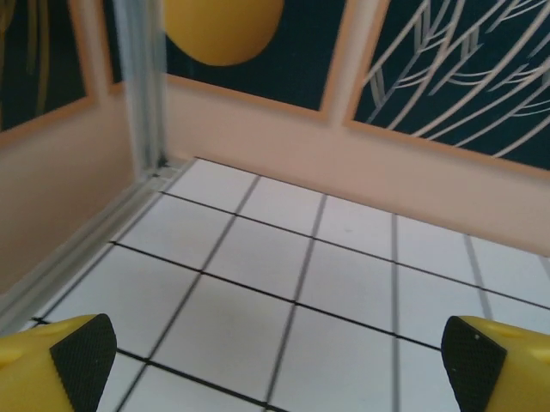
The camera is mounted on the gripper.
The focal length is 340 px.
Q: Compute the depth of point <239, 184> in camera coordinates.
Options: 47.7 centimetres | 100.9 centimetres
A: 47.7 centimetres
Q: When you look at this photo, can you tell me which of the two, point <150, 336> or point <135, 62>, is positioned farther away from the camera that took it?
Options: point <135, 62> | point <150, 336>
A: point <135, 62>
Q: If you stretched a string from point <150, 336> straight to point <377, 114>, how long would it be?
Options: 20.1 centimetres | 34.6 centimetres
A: 34.6 centimetres
